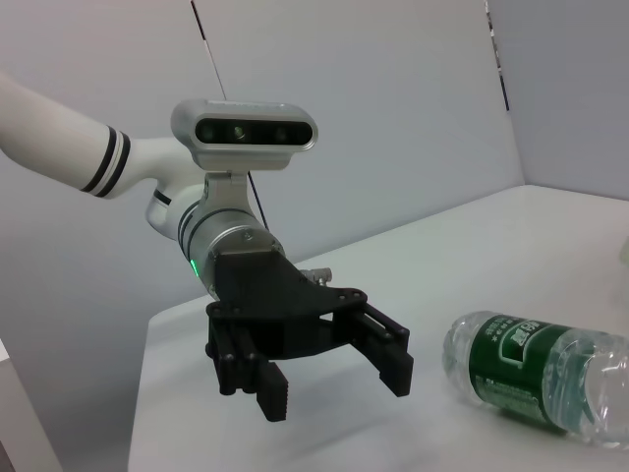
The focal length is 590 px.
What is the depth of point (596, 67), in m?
0.690
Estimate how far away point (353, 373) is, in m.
0.502
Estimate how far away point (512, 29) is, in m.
0.818
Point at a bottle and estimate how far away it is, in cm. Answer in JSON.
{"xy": [553, 374], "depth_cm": 33.4}
